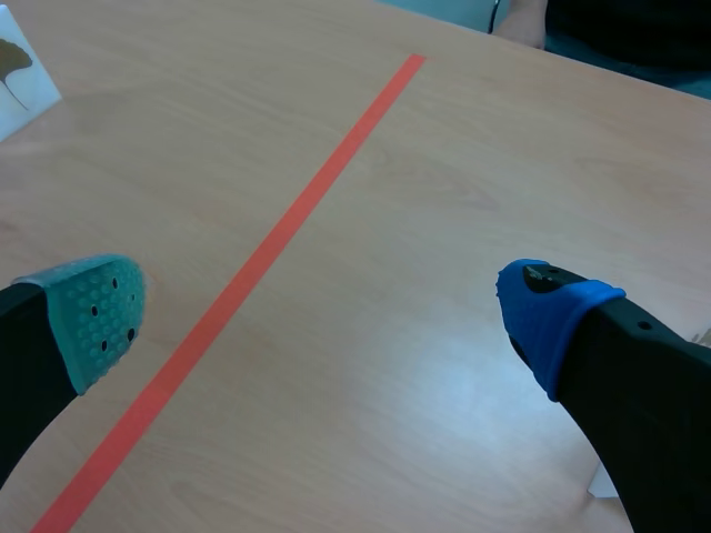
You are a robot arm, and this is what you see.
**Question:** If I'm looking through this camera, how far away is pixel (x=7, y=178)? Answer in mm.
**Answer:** Around 412 millimetres.

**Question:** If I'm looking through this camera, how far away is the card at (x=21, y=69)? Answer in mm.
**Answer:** Around 430 millimetres.

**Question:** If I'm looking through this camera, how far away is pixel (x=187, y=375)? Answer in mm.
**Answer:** Around 318 millimetres.

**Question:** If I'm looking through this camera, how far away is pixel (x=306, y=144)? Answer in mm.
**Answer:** Around 454 millimetres.

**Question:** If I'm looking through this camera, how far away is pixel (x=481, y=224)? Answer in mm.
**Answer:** Around 406 millimetres.

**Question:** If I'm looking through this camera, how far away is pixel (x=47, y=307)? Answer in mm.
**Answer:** Around 83 millimetres.

